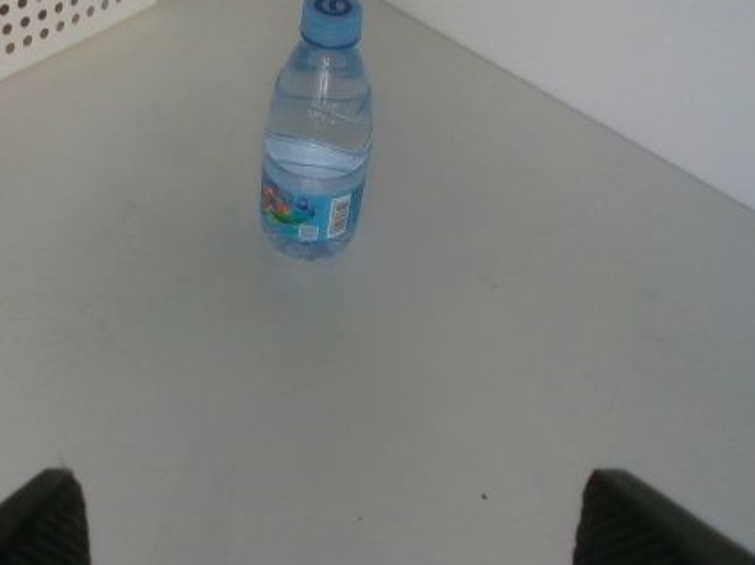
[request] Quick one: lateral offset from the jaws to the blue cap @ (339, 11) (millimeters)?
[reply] Something like 16 millimeters right.
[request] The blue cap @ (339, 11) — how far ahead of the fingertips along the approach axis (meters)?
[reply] About 0.350 meters.
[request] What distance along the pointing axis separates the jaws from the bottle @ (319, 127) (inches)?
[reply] I'd say 13.8 inches.
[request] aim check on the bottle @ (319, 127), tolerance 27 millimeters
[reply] yes
